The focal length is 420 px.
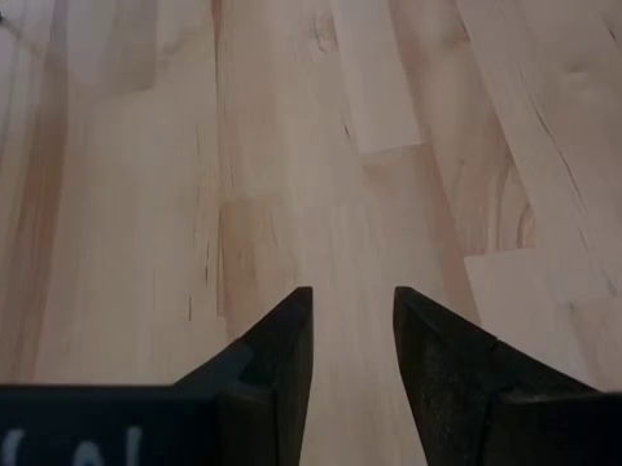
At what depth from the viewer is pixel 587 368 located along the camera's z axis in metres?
0.206

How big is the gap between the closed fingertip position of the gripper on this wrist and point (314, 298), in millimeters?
129

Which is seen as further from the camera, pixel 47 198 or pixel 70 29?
pixel 70 29

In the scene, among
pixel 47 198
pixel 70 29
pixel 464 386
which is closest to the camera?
pixel 464 386

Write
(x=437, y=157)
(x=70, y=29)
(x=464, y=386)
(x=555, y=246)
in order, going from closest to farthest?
1. (x=464, y=386)
2. (x=555, y=246)
3. (x=437, y=157)
4. (x=70, y=29)

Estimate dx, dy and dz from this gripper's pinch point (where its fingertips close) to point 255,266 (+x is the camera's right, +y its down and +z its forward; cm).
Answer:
(-4.5, -0.1, 13.9)

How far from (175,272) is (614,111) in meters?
0.292

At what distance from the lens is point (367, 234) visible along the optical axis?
248mm

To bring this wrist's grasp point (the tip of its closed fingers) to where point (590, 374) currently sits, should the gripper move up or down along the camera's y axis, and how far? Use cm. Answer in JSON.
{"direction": "down", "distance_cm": 5.1}

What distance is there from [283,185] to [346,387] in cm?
12.6

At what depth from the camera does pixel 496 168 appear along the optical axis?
0.834 feet

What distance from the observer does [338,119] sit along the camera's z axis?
281 millimetres

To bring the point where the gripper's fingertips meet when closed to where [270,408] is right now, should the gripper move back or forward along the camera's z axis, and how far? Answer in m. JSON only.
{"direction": "back", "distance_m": 0.052}

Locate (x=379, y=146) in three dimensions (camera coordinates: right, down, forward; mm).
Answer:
(44, -55, 270)

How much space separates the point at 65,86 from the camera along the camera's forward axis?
1.059 ft

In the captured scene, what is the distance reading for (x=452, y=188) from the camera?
0.253 metres

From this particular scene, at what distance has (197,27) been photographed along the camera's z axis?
1.083ft

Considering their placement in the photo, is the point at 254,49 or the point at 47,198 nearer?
the point at 47,198

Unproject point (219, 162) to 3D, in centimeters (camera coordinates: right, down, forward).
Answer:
(-6.0, -4.7, 27.9)

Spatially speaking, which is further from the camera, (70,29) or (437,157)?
(70,29)

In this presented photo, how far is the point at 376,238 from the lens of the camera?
0.246 m

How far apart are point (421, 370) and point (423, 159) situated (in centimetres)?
19.9

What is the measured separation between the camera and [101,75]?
323mm

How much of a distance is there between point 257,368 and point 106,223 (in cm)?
24.2

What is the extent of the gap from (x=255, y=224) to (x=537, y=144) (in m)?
0.182

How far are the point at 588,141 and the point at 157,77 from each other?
0.299 m

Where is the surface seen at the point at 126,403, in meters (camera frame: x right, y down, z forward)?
(-0.015, 0.014, 0.035)
